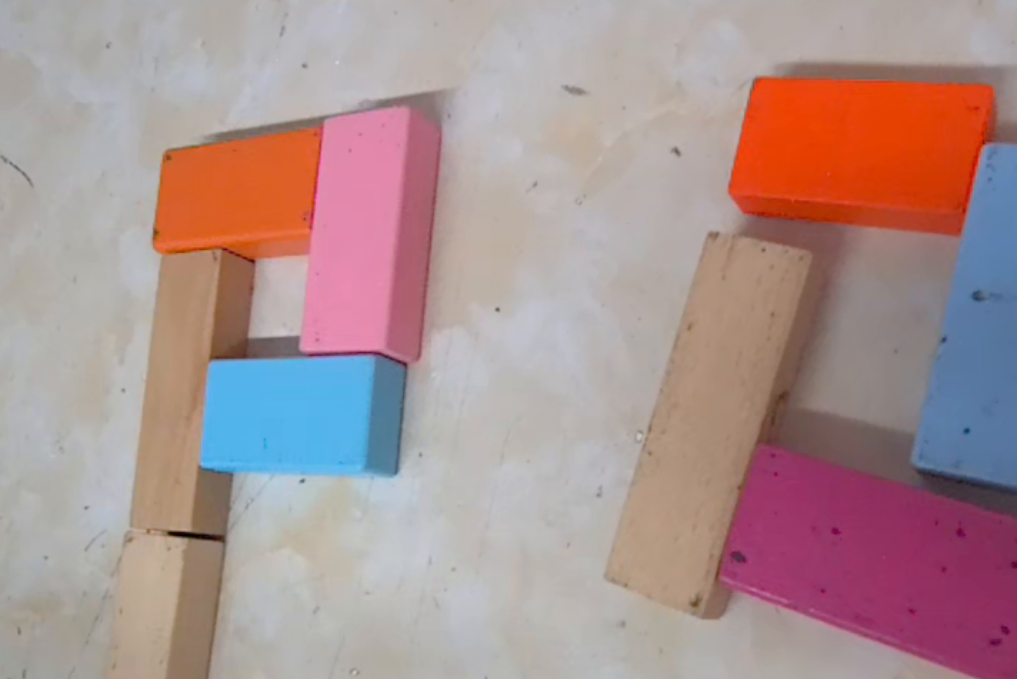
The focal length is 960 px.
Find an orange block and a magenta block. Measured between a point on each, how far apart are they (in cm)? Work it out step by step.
Orange block: at (852, 149), depth ≈ 19.9 cm
Magenta block: at (917, 572), depth ≈ 18.2 cm
Difference across the image ≈ 8.0 cm
Depth difference = 19.9 - 18.2 = 1.7 cm
Total distance = √(difference across the image² + depth difference²) = √(8.0² + 1.7²) = 8.2 cm
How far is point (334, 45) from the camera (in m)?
0.280
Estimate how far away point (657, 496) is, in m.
0.206
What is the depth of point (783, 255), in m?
0.201
